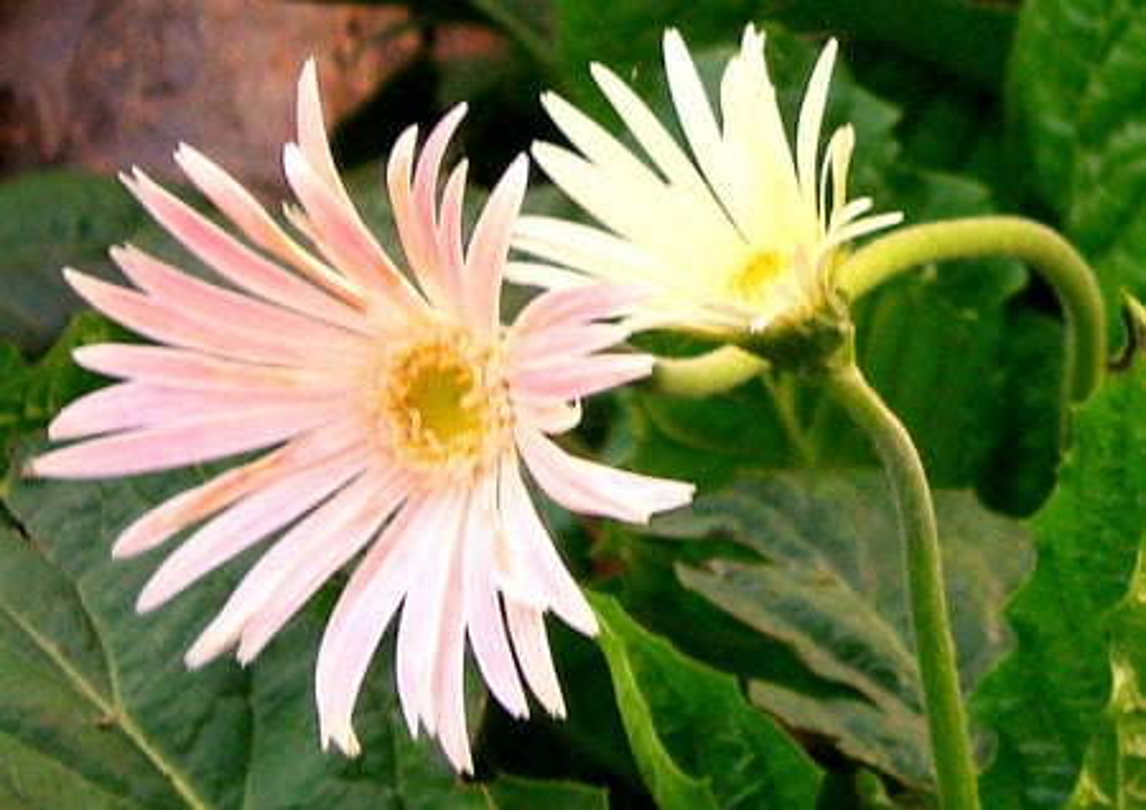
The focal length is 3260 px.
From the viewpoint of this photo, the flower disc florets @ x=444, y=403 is 45.4 cm away.
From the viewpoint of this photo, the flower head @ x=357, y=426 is 45.4 cm away.
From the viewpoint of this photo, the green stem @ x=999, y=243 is 47.0 cm away.
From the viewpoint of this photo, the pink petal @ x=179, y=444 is 43.2 cm away.
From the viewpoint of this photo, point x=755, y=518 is 54.3 cm away.
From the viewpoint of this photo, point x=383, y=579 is 43.7 cm away.
